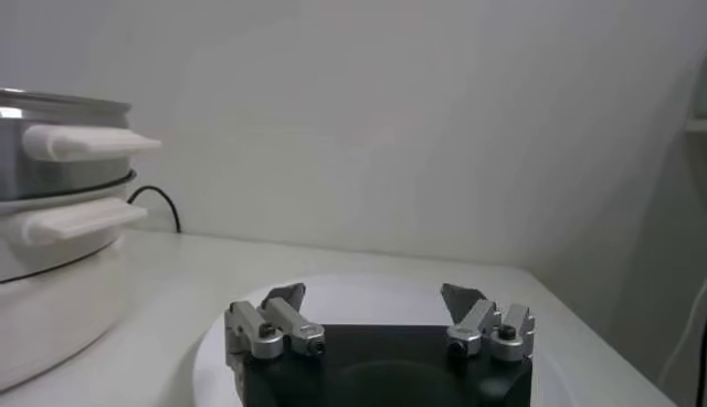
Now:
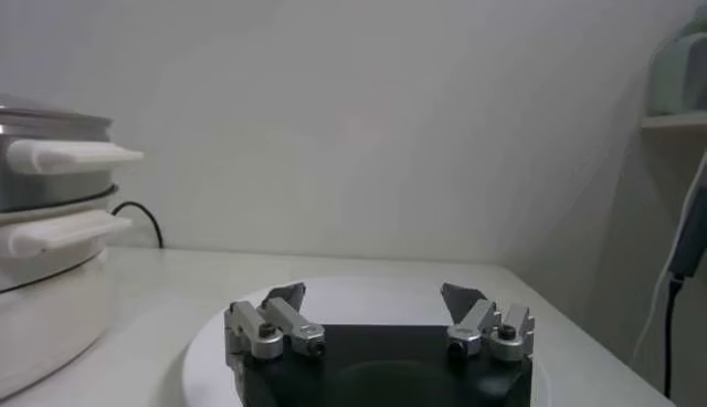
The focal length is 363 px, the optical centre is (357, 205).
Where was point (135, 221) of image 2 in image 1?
[151, 209]
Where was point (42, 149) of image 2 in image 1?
[58, 136]
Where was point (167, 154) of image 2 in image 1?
[186, 139]
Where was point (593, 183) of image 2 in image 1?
[627, 187]
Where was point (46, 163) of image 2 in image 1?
[62, 150]
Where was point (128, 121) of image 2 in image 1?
[149, 104]
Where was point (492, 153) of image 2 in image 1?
[520, 151]
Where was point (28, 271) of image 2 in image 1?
[42, 259]
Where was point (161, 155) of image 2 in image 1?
[181, 140]
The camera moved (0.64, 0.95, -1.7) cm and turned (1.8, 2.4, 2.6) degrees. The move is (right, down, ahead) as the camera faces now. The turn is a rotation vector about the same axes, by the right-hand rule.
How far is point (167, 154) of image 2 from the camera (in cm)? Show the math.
Same point in image 1: (186, 139)
Lens distortion: small
Corrected for the turn = (186, 139) rotated by (-1.8, -2.4, -2.6) degrees = (165, 158)
Parallax in y = 158 − 154 = 4 px, too small to triangulate
Depth by eye ≈ 63.5 cm
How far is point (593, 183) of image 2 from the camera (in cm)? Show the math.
Same point in image 1: (627, 187)
Lens distortion: small
Corrected for the turn = (627, 187) rotated by (-1.8, -2.4, -2.6) degrees = (603, 187)
Parallax in x = 603 − 593 = 10 px
Pixels from centre = 603 − 357 = 246 px
Depth = (focal length × move right − pixels from centre × move ahead) / parallax = (363 × 0.64 − 246 × (-1.7)) / 10 = (232.32 − (-418.2)) / 10 = 650.52 / 10 = 65.1 cm
